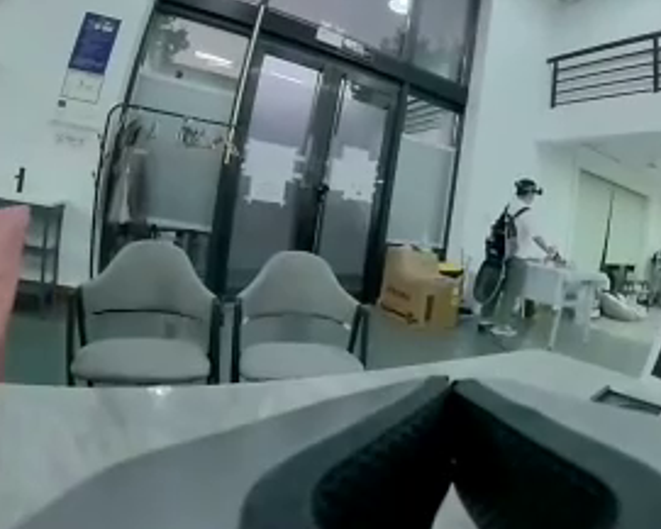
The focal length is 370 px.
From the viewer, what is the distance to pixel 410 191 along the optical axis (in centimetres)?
417.8

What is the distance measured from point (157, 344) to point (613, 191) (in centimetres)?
685.9

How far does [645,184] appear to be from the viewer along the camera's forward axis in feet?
15.765

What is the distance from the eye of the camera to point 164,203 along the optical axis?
323.2cm

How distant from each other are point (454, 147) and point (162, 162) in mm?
3254

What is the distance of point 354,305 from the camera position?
1624 mm

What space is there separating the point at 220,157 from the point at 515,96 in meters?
3.697

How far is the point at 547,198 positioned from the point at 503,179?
103.7 cm

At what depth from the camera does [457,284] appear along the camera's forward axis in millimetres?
3622

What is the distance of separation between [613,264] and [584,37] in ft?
13.140

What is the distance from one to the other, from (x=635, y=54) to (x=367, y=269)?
168.54 inches

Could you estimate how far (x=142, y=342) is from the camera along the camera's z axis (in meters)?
1.438

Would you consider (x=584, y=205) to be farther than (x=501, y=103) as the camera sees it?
Yes

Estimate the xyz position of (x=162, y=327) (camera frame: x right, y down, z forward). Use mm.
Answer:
(-1203, 462, 2722)

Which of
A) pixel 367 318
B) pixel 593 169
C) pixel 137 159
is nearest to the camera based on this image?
pixel 367 318

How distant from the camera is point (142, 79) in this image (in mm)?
2943

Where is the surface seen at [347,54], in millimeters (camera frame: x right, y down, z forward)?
(80, -2142, 3474)

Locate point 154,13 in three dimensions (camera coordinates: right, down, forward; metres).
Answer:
(-1.670, -2.065, 2.818)

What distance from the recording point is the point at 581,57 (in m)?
3.741

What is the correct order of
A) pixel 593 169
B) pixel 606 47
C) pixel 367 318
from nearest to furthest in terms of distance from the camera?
pixel 367 318 → pixel 606 47 → pixel 593 169

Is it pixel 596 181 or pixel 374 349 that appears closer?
pixel 374 349

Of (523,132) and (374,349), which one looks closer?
(374,349)

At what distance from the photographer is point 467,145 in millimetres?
4118
